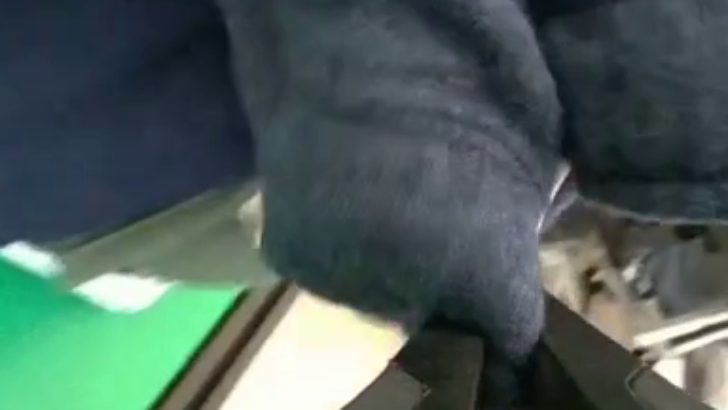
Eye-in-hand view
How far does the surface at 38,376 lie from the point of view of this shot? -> Approx. 7.4 in.
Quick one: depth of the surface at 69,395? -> Approx. 7.6 in.
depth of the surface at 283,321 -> Approx. 10.3 in.
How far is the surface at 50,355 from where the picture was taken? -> Approx. 7.5 in.
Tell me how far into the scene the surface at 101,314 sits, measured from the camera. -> Approx. 8.0 in.
